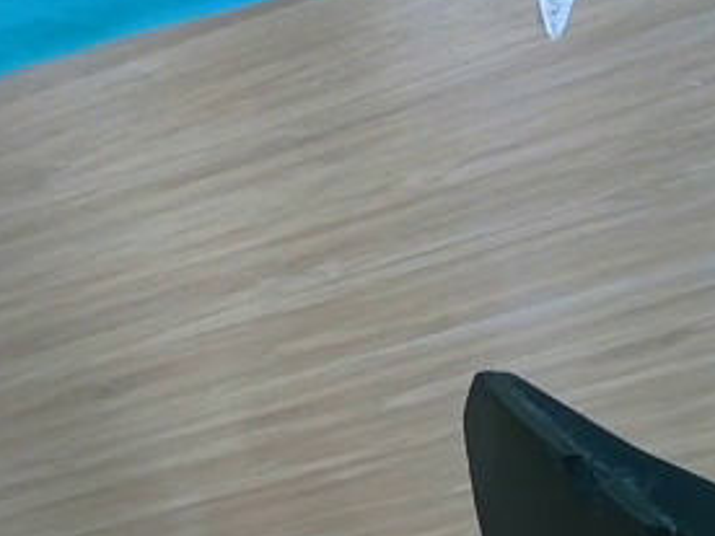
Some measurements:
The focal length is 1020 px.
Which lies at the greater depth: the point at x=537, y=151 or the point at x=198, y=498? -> Looks like the point at x=198, y=498.
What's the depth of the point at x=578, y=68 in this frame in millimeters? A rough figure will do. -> Roughly 240 mm from the viewpoint.
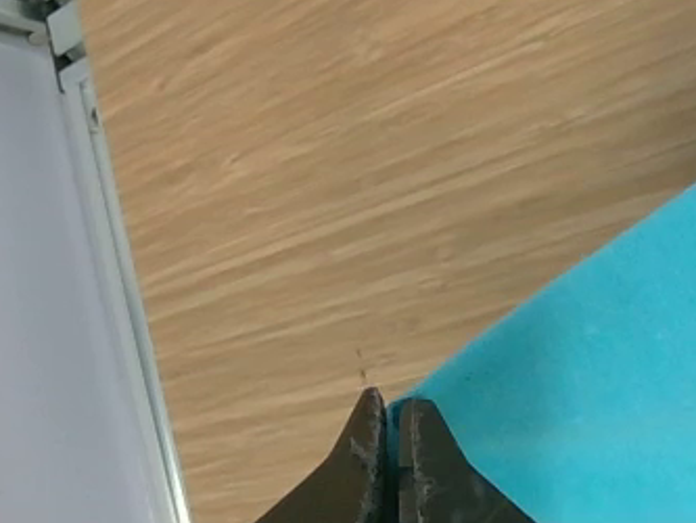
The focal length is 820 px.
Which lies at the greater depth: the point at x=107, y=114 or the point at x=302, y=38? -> Looks like the point at x=107, y=114.
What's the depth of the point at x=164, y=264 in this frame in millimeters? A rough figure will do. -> Roughly 374 mm from the viewpoint.
